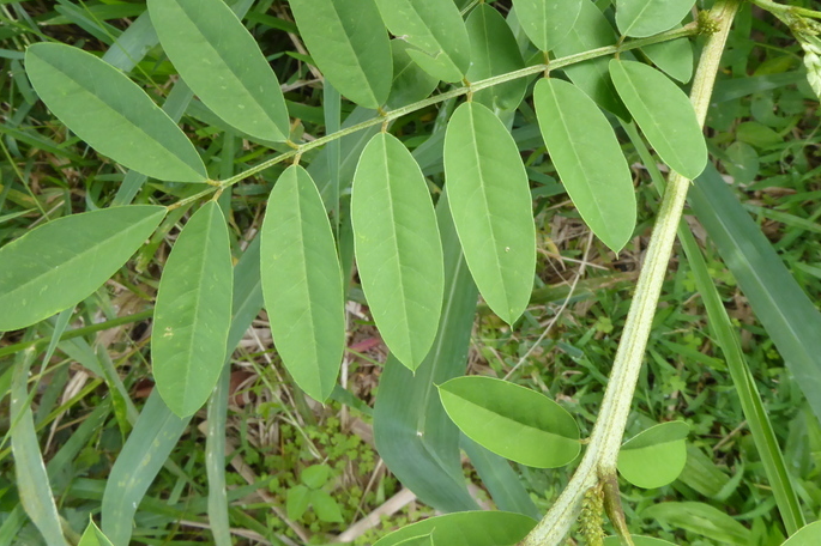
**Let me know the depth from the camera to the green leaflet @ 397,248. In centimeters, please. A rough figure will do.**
about 14 cm

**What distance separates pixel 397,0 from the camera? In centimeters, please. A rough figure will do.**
about 15 cm

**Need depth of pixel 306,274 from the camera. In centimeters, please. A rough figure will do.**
about 14 cm

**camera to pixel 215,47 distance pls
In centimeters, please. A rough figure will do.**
about 15 cm

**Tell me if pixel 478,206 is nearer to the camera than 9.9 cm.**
no

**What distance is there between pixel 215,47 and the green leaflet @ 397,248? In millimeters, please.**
about 47 mm

